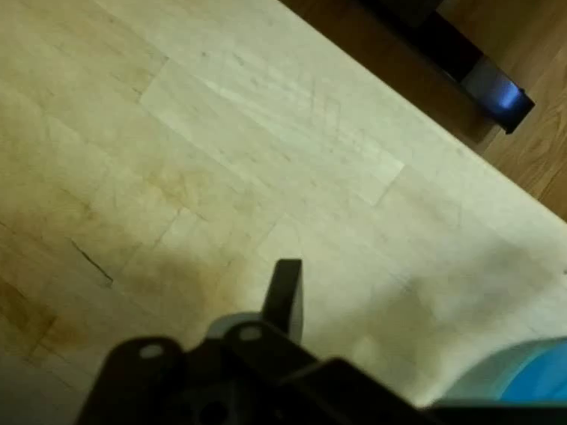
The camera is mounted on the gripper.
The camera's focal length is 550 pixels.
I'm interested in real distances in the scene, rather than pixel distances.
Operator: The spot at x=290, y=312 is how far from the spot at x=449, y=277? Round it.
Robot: 13cm.
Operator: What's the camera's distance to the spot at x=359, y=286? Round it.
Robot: 24cm.
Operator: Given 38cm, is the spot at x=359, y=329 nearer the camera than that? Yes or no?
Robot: Yes.
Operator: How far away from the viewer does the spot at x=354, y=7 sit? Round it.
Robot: 110cm.
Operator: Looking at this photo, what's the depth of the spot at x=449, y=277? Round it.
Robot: 24cm.
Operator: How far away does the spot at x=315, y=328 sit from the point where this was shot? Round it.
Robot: 24cm.
